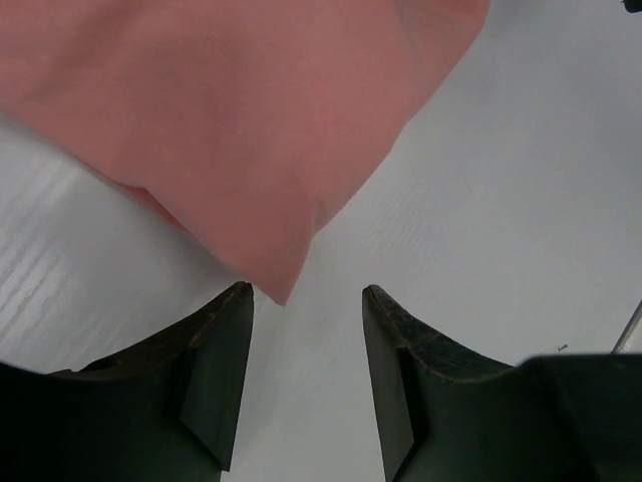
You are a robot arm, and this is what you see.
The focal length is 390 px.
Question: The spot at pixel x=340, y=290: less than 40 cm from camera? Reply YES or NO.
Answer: YES

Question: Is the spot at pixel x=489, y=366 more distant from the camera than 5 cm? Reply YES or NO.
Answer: YES

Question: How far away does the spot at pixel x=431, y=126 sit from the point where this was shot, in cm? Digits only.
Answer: 22.2

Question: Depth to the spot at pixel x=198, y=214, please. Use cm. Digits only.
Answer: 15.0

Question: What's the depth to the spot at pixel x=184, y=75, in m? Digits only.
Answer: 0.141

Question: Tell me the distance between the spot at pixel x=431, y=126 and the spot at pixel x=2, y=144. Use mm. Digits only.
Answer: 197

